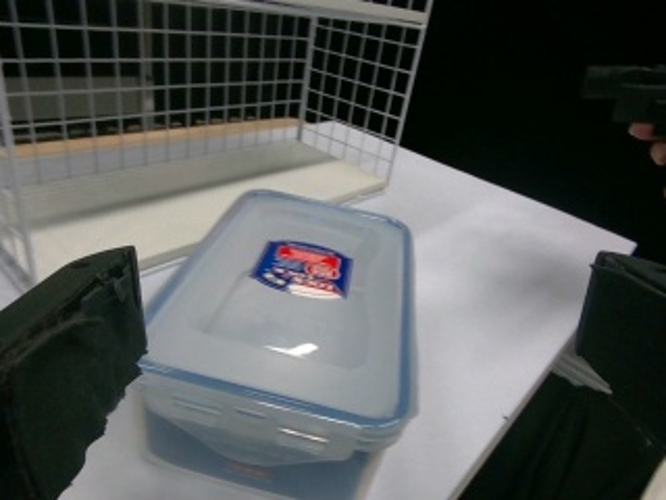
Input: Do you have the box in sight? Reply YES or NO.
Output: YES
